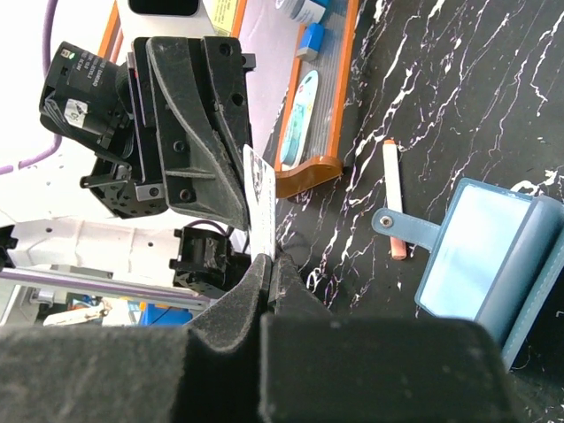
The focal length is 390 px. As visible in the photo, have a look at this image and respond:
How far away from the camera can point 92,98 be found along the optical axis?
0.276 meters

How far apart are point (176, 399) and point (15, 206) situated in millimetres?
439

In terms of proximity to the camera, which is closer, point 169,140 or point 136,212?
point 169,140

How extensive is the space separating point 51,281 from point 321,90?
57.5cm

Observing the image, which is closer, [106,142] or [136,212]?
[106,142]

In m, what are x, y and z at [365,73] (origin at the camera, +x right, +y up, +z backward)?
(0.104, 0.171, -0.475)

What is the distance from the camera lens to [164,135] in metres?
0.229

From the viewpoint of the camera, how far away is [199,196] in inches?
9.17

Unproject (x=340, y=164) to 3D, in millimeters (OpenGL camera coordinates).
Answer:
(69, 56, -452)

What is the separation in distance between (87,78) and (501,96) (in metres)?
0.298

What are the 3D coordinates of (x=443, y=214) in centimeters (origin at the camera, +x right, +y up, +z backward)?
(12.8, -0.2, -30.1)

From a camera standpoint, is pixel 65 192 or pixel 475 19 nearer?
pixel 475 19

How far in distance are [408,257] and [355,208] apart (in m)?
0.108

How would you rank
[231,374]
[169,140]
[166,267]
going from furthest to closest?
[166,267] → [169,140] → [231,374]

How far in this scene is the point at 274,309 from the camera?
3.43 inches

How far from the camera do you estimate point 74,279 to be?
702mm

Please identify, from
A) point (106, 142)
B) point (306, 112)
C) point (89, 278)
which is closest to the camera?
point (106, 142)

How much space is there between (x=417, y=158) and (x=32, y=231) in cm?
44.0

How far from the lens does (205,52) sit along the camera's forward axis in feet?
0.734

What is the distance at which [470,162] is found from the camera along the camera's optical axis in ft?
0.946

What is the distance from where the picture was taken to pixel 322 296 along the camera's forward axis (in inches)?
17.24

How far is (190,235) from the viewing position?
1.754 ft

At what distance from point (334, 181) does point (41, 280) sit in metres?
0.557
